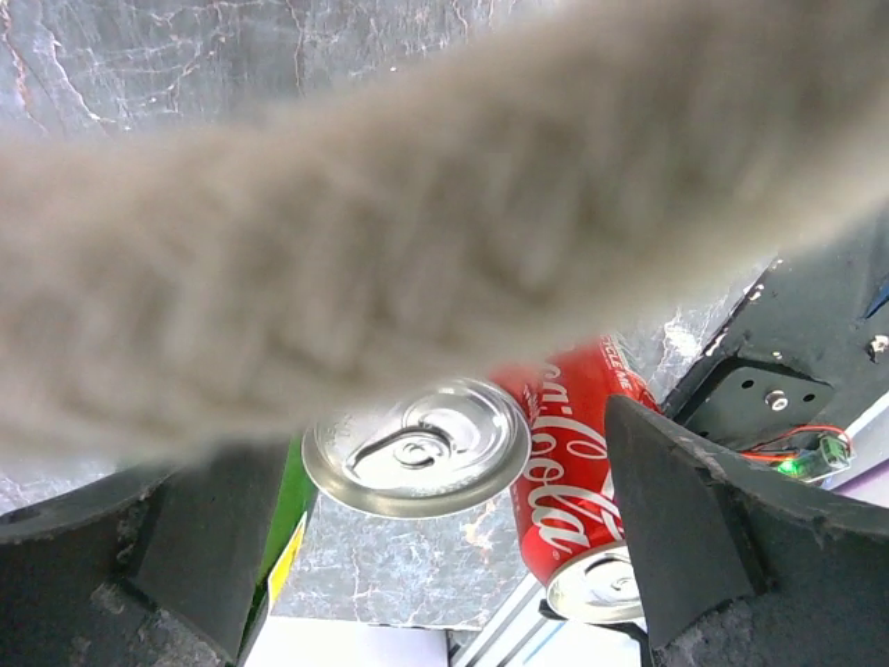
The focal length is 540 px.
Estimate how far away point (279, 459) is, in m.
0.138
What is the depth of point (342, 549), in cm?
36.3
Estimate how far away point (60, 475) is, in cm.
29.7
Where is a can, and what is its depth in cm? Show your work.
Location: (431, 455)
Edge pixels: (319, 488), (527, 422)
Span in the image = sqrt((527 - 319)**2 + (488 - 422)**2) = 218 px
Physical span ~ 5.3 cm
Depth = focal length * physical span / span in the image = 540 * 5.3 / 218 = 13.1 cm
